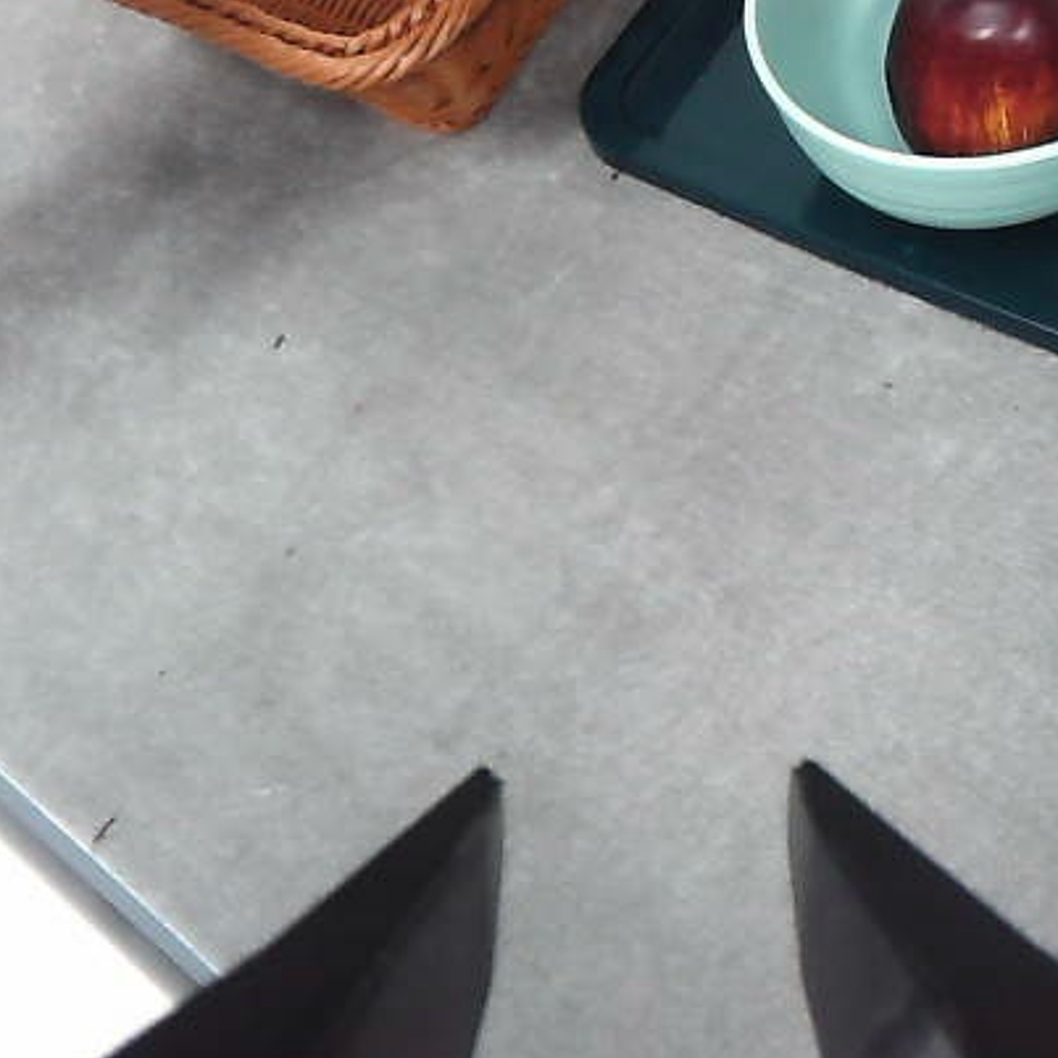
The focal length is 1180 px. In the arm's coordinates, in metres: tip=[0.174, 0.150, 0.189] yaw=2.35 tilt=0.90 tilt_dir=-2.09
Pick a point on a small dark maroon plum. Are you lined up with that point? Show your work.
Small dark maroon plum: at (1006, 25)
Going straight down, the gripper lands at: (873, 992)
Error right in the image ≈ 0.058 m
Error up in the image ≈ 0.210 m
Image right, in the arm's axes = (cos(yaw), sin(yaw)) = (cos(2.35), sin(2.35)) = (-0.703, 0.711)
Image up, in the arm's axes = (-sin(yaw), cos(yaw)) = (-0.711, -0.703)
Move = error right * image right + error up * image up = 0.058 * (-0.703, 0.711) + 0.210 * (-0.711, -0.703) = (-0.190, -0.106) m
New position = tip + move = (0.174, 0.150) + (-0.190, -0.106) = (-0.016, 0.044) m
Distance to move = sqrt((-0.190)^2 + (-0.106)^2) = 0.218 m
Lined up (within 0.02 m)? 0.218 >= 0.02, so no
